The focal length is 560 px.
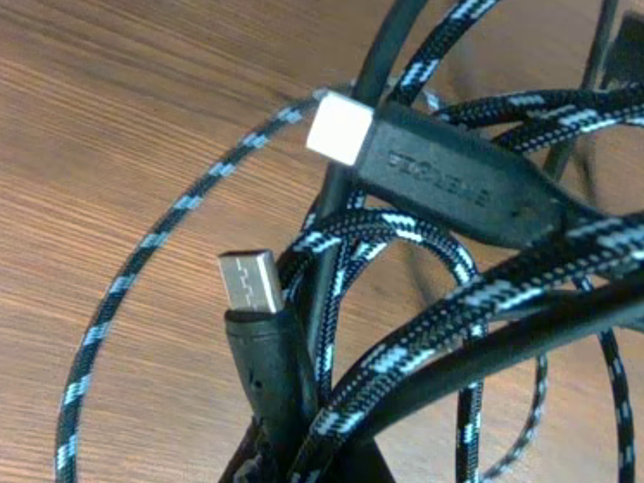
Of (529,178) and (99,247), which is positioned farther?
(99,247)

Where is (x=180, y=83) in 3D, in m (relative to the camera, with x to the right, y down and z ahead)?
(-0.063, -0.070, 0.249)

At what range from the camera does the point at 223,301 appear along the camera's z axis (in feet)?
0.844

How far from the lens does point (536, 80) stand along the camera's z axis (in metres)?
0.315

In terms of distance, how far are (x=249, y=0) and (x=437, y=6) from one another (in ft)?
0.325

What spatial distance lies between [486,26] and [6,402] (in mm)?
294

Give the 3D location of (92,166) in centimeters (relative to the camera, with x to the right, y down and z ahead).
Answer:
(-9.8, -3.2, 23.7)

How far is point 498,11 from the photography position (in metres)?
0.306

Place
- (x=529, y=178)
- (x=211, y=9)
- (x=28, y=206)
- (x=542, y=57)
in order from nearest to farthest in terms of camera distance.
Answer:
(x=529, y=178)
(x=28, y=206)
(x=211, y=9)
(x=542, y=57)

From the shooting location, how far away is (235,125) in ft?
0.846

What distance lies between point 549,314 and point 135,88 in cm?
21.7

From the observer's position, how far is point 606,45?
331 millimetres

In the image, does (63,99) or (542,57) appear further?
(542,57)

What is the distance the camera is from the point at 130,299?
0.799 ft

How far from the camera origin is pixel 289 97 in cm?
26.7

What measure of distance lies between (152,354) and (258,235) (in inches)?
2.79

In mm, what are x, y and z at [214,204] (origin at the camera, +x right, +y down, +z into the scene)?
(-49, -17, 255)

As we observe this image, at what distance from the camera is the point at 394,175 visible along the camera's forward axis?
0.298ft

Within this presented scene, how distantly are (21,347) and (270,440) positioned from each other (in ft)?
0.626

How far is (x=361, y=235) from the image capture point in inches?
3.72

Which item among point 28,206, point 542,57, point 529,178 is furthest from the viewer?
point 542,57

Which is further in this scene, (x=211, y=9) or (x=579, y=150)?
(x=579, y=150)

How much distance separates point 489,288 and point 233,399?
8.28 inches
